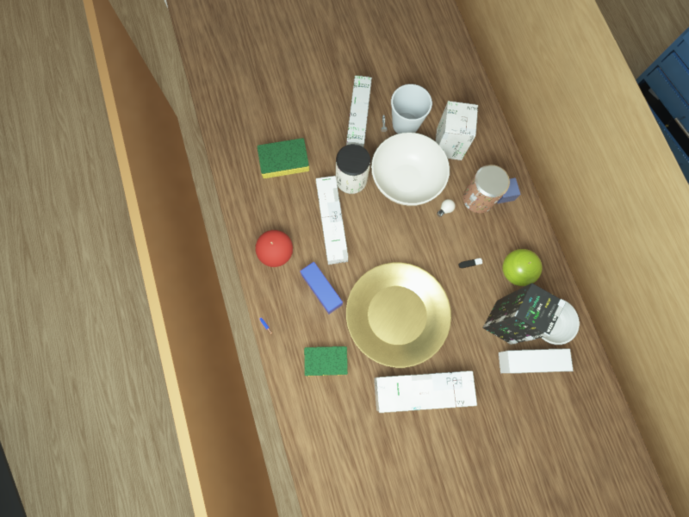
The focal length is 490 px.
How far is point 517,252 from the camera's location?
1057 millimetres

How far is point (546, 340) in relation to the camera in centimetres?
104.3

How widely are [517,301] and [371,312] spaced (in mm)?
308

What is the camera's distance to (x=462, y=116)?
1.067 metres

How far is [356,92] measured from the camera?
1.119 meters

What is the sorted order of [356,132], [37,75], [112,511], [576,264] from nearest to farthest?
[356,132] → [576,264] → [112,511] → [37,75]

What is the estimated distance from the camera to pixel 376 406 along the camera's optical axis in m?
1.018

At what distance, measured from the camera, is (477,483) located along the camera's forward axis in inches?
39.41

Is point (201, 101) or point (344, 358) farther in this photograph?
point (201, 101)

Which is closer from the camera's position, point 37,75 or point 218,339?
point 218,339

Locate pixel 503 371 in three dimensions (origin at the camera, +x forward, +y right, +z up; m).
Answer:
(1.037, 0.334, -0.238)

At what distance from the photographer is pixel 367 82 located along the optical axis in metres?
1.126

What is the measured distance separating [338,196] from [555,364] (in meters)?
0.579

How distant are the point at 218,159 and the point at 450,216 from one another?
0.558 m

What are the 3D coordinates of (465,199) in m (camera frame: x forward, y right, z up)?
(1.129, 0.277, 0.135)

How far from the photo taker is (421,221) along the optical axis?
44.70 inches

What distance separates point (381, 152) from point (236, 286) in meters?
0.813

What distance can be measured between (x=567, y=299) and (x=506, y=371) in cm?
23.0

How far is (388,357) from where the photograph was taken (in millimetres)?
1043

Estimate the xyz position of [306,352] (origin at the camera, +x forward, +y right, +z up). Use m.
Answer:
(1.030, -0.080, -0.197)

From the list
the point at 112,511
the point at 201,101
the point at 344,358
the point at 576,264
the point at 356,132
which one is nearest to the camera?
the point at 344,358

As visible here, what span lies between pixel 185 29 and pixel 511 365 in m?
1.113

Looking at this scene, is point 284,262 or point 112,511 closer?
point 284,262
